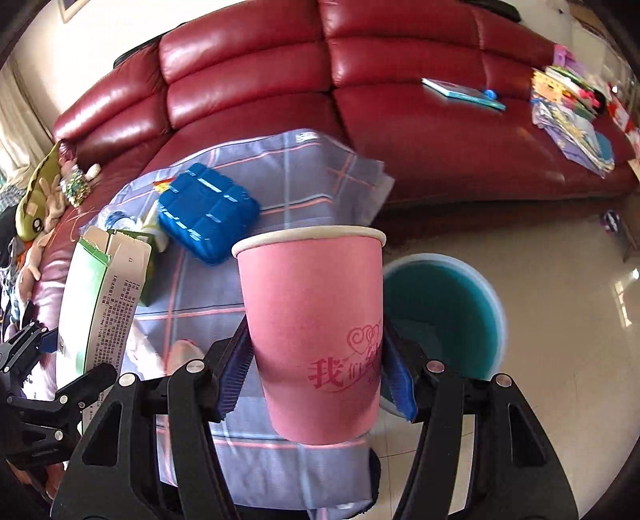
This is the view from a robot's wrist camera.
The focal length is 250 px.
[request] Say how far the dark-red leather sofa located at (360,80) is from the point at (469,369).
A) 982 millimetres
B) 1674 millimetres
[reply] A
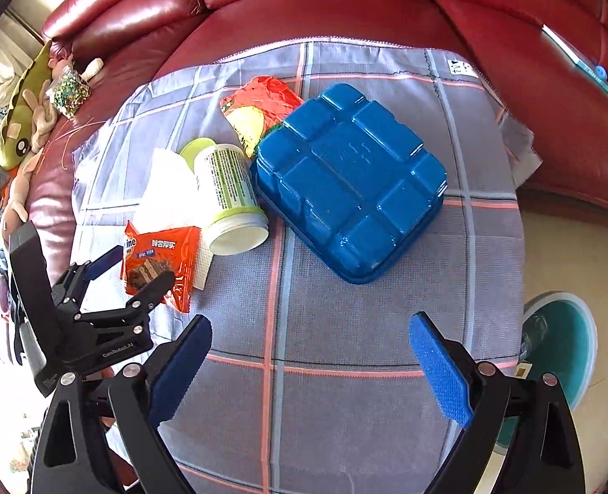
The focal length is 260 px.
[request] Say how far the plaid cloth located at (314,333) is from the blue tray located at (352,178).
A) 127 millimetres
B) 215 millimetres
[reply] A
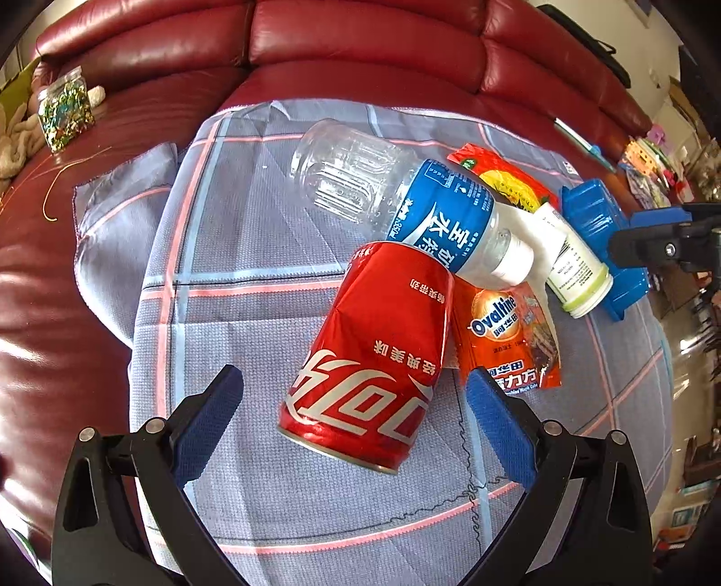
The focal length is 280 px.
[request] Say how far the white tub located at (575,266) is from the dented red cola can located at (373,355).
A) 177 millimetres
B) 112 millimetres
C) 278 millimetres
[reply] A
